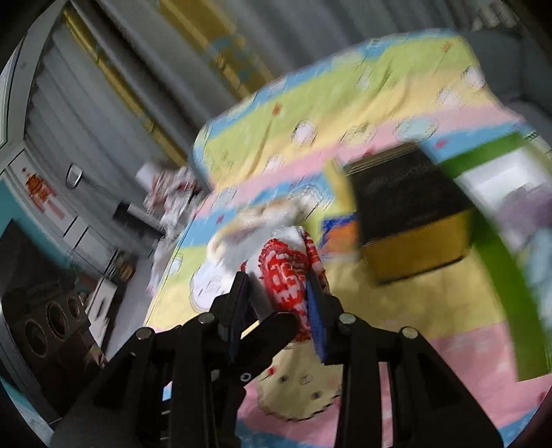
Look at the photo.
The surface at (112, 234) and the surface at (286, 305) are 245.3 centimetres apart.
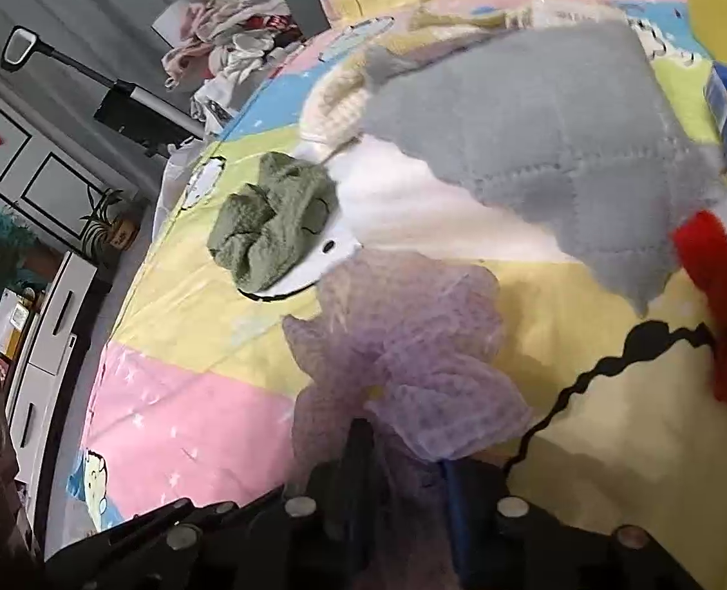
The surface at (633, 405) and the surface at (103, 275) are 225.2 centimetres apart.
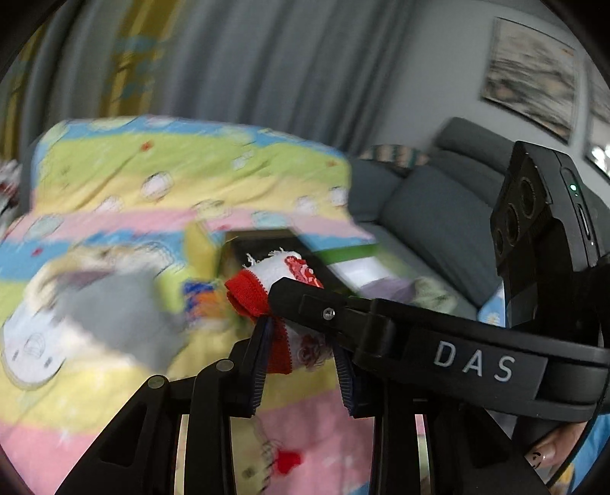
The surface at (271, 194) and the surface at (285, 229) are 30.9 centimetres apart.
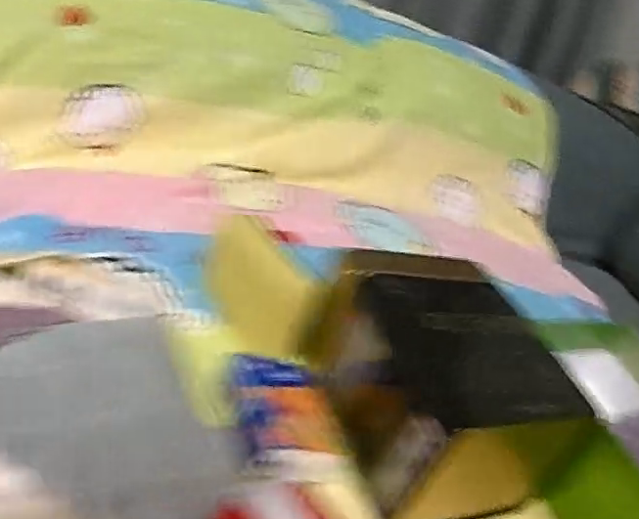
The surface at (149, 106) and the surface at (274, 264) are 28.9 centimetres apart.
